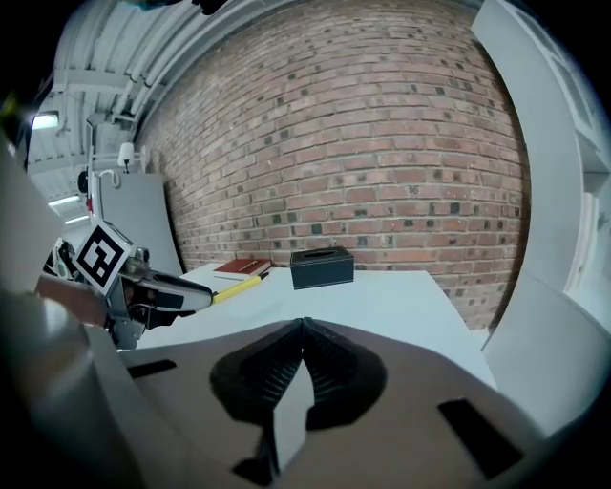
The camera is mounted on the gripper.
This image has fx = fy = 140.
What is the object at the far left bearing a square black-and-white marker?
A robotic gripper.
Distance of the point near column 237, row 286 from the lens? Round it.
0.22 m
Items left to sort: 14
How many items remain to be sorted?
There are 14 items left to sort.
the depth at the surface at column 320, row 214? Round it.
0.55 m
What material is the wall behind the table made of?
Brick.
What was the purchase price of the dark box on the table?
The price of the box cannot be determined from the photo.
